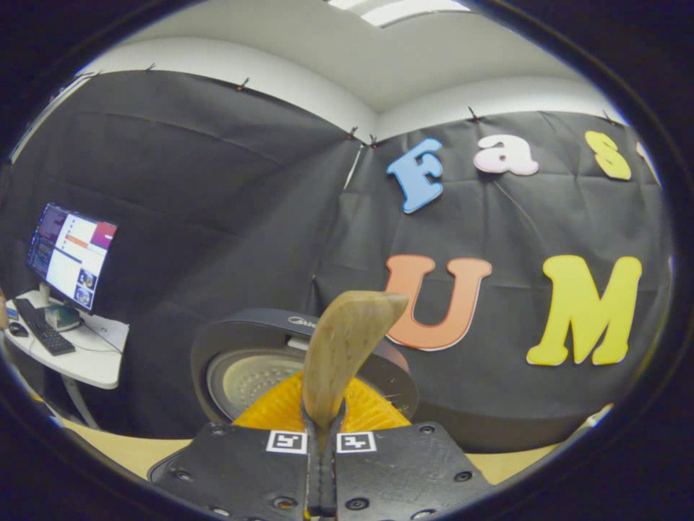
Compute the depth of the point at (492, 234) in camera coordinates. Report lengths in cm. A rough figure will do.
61 cm
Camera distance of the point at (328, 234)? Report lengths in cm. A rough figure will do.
102 cm
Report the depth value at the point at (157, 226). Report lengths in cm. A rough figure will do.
76 cm
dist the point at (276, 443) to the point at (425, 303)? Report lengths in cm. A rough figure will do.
66 cm
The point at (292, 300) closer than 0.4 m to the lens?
No
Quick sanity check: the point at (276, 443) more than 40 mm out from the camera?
Yes
